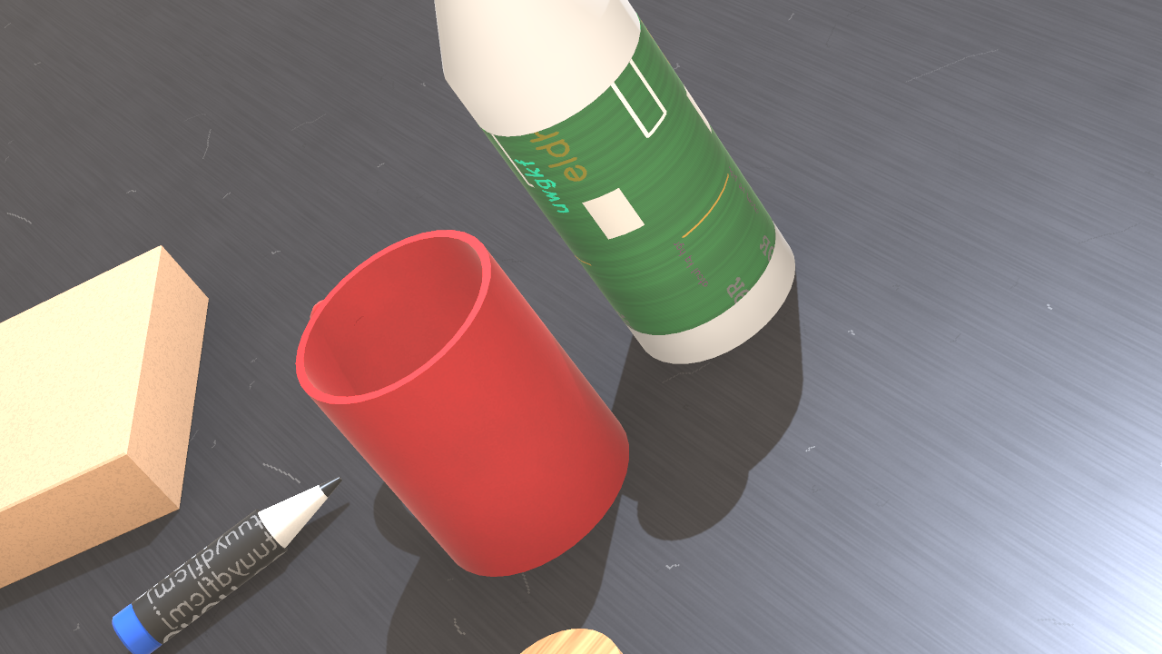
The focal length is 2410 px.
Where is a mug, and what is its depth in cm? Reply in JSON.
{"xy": [471, 411], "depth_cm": 73.6}
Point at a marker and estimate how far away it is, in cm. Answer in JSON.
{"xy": [216, 571], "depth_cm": 83.8}
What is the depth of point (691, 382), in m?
0.800
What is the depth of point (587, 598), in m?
0.754
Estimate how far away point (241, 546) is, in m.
0.839
